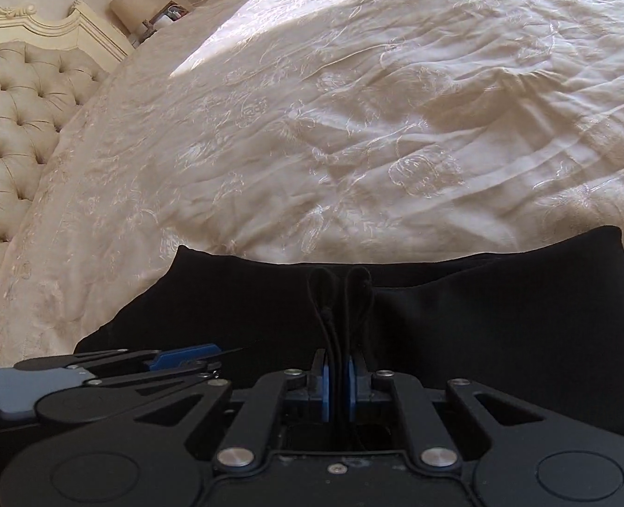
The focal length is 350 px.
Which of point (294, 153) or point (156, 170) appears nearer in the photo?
point (294, 153)

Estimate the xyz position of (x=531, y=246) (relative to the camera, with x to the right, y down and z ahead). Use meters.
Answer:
(0.143, -0.006, 0.194)

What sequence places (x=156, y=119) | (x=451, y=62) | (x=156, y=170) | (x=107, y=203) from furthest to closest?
(x=156, y=119), (x=107, y=203), (x=156, y=170), (x=451, y=62)

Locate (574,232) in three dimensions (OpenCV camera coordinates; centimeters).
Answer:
(17.1, -1.6, 18.0)

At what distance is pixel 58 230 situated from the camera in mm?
636

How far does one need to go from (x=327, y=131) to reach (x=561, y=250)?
246mm

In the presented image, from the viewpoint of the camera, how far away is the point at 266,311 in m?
0.263

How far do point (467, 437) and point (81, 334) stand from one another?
1.939ft

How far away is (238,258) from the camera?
295mm

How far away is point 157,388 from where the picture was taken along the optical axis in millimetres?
138

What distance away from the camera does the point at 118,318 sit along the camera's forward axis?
1.250 ft

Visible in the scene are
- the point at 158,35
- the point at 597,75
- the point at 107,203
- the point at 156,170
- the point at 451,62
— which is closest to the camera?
the point at 597,75

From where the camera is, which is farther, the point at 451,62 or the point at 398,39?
the point at 398,39

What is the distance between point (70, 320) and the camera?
1.654 ft

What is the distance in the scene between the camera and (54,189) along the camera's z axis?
707 mm

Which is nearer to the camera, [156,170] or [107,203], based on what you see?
[156,170]

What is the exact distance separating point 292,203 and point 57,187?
0.760 meters

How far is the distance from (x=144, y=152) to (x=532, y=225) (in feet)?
2.127

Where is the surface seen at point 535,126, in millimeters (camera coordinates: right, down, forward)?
(179, -107, 226)

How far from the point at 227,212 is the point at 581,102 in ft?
1.185

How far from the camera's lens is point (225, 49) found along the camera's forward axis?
0.672 metres

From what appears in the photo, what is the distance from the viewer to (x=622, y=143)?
176 mm

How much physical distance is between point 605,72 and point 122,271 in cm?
62.5
